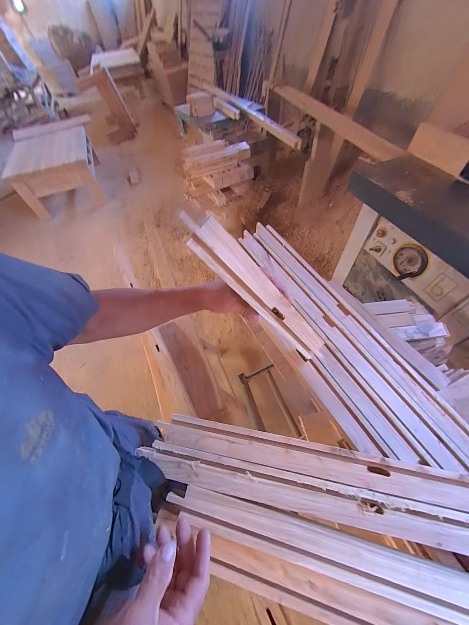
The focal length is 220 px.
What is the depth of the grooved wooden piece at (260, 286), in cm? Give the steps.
Opposite edges: (180, 212), (319, 352)
Real size ≈ 33.4 cm
Apparent size = √((319 - 180)² + (352 - 212)²) = 197 px
Depth = focal length · real size / apparent size = 220 · 33.4 / 197 = 37.3 cm
